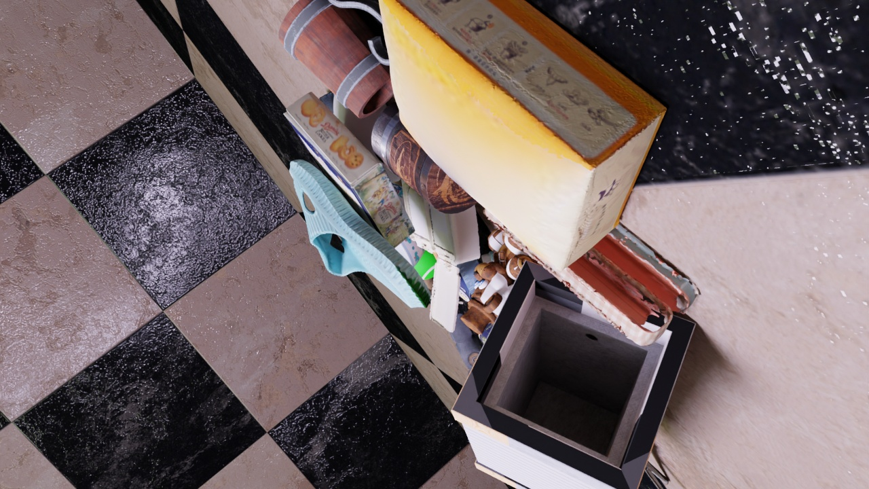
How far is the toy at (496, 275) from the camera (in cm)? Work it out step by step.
Endpoints: (513, 239), (463, 322)
Actual size: about 10.2 cm
Apparent size = sqrt((513 - 463)^2 + (322 - 239)^2) = 97 px
Focal length: about 620 px
Depth = focal length * actual size / apparent size = 620 * 10.2 / 97 = 65.2 cm
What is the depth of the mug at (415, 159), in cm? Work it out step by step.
Endpoints: (377, 118), (458, 212)
Actual size: about 11.9 cm
Apparent size = sqrt((458 - 377)^2 + (212 - 118)^2) = 124 px
Depth = focal length * actual size / apparent size = 620 * 11.9 / 124 = 59.5 cm
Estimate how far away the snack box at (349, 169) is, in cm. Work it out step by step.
Endpoints: (296, 100), (411, 233)
Actual size: about 20.1 cm
Apparent size = sqrt((411 - 296)^2 + (233 - 100)^2) = 176 px
Depth = focal length * actual size / apparent size = 620 * 20.1 / 176 = 70.8 cm
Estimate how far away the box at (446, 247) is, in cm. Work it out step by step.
Endpoints: (416, 192), (447, 330)
Actual size: about 17.2 cm
Apparent size = sqrt((447 - 416)^2 + (330 - 192)^2) = 141 px
Depth = focal length * actual size / apparent size = 620 * 17.2 / 141 = 75.6 cm
